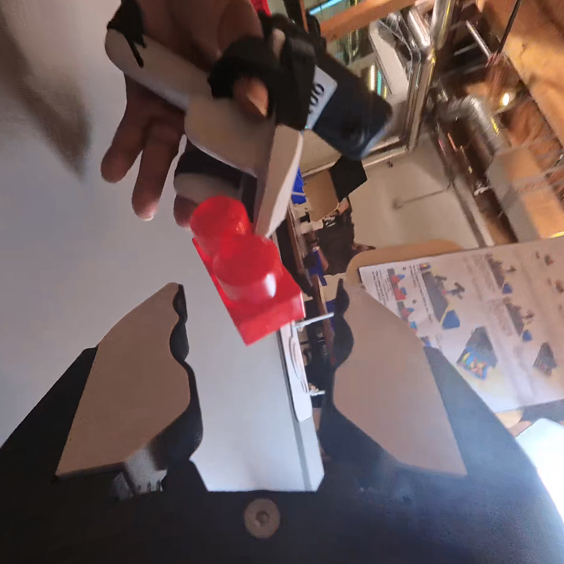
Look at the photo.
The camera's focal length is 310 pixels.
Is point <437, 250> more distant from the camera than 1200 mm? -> no
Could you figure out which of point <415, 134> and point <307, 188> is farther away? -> point <415, 134>
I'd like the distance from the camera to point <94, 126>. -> 200 mm
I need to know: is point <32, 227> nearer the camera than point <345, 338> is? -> no
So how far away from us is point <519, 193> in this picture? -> 3276 mm
